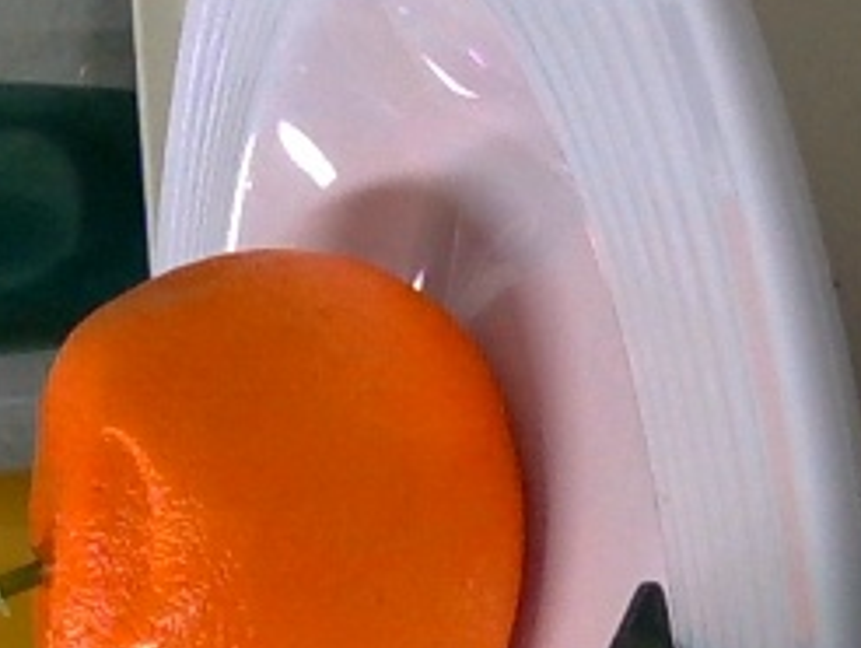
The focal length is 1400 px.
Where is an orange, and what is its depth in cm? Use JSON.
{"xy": [274, 530], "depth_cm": 14.7}
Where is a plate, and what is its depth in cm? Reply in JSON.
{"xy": [747, 327], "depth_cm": 7.1}
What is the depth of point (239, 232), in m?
0.214
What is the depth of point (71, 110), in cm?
33.8
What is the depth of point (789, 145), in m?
0.070
